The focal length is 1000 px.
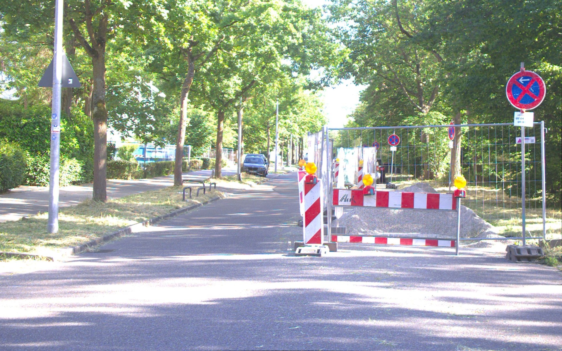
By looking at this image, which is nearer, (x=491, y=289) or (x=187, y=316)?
(x=187, y=316)

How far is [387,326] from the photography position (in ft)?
29.8

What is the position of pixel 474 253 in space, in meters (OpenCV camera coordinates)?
(3.21, 1.34, 16.50)

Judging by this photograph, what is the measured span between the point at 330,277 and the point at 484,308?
2725 mm

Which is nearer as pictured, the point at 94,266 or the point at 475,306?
the point at 475,306

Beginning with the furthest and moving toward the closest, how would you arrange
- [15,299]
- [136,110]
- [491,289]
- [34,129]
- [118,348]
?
1. [136,110]
2. [34,129]
3. [491,289]
4. [15,299]
5. [118,348]

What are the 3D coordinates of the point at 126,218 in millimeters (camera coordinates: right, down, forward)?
(-3465, 1053, 22789)

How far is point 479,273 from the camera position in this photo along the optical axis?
13.6 m

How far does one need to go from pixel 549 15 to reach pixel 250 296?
42.6 feet

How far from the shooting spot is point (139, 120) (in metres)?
62.9

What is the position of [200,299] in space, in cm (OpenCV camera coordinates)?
(-85, 137, 1088)

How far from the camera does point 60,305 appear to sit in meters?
10.5

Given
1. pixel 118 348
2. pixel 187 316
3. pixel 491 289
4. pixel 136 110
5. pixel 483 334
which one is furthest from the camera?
pixel 136 110

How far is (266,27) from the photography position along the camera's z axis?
124 feet

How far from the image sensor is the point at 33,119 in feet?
128

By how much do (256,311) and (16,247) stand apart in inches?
292

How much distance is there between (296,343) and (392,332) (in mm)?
988

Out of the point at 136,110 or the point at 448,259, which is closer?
the point at 448,259

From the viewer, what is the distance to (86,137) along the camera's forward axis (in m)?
43.1

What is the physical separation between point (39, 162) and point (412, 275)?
27179mm

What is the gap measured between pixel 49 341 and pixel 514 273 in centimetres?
742

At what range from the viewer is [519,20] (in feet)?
77.2

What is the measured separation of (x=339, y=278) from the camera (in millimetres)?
12679
